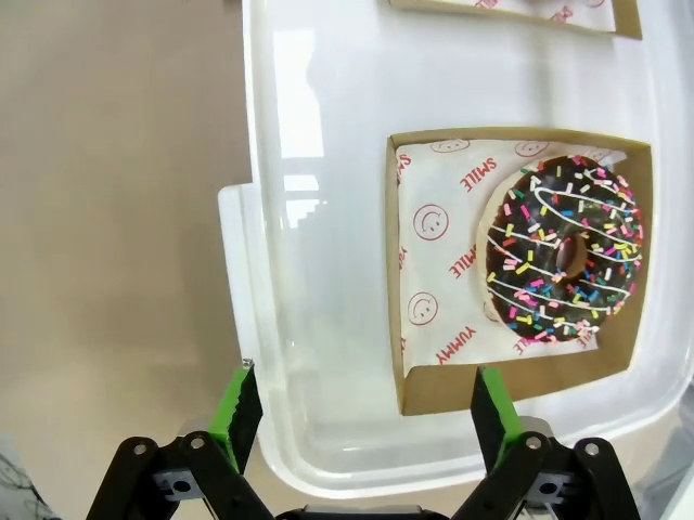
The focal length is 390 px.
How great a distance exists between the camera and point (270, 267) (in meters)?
0.180

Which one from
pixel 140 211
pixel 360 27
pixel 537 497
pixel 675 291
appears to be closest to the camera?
pixel 537 497

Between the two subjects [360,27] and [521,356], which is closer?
[360,27]

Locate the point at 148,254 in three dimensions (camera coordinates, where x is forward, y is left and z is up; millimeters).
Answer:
(197, 109, 8)

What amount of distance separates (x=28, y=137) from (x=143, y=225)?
104 millimetres

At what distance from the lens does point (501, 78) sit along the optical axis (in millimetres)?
173

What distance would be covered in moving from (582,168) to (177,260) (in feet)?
0.677

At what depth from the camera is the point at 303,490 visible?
0.206 m

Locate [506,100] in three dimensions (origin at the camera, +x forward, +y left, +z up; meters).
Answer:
(0.176, -0.080, 0.085)

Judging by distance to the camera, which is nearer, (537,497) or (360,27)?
(537,497)

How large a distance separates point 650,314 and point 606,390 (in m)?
0.060

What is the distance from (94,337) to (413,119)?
22.3 cm

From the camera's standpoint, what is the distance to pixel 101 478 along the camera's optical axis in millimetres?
241

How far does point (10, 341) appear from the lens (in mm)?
207

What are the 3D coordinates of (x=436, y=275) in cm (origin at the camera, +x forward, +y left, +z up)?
(19.7, -4.5, -0.3)

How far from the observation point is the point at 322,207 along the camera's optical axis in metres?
0.186

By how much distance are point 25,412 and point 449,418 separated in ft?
1.049

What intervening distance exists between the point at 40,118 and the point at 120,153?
0.068 meters

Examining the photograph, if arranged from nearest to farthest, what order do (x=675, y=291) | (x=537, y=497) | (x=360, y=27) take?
(x=537, y=497) < (x=360, y=27) < (x=675, y=291)

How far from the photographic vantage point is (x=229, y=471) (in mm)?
90

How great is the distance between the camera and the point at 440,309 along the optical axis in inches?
7.95

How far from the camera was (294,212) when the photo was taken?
0.186 meters

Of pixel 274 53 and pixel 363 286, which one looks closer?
pixel 274 53
